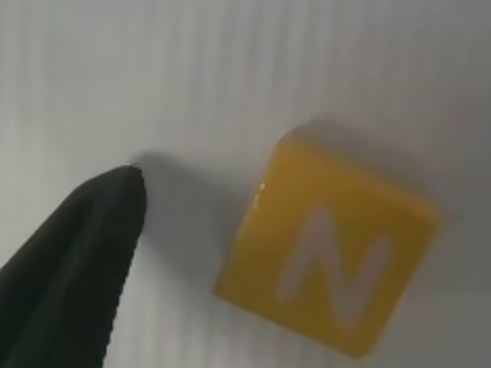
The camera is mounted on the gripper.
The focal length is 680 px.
1. Does the block near (337, 231) surpass 2 in in width? True or false?
False.
2. What's the z-distance of the block near (337, 231) from the camera (inches)? No need to be exact. Tell me briefly.
Estimated at 4 in.
